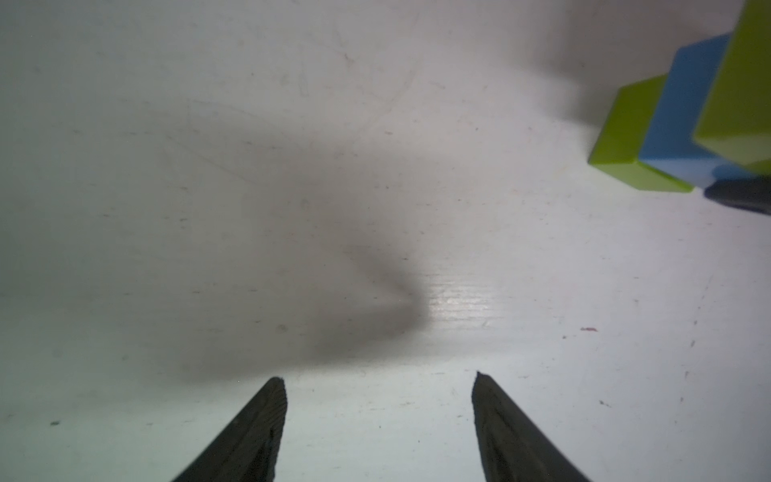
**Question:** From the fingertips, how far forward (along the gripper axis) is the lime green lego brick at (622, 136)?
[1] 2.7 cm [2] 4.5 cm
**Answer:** [2] 4.5 cm

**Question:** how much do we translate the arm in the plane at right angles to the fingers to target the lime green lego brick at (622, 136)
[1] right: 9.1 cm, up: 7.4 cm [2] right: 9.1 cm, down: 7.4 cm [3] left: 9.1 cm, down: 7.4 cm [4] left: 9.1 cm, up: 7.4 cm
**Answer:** [1] right: 9.1 cm, up: 7.4 cm

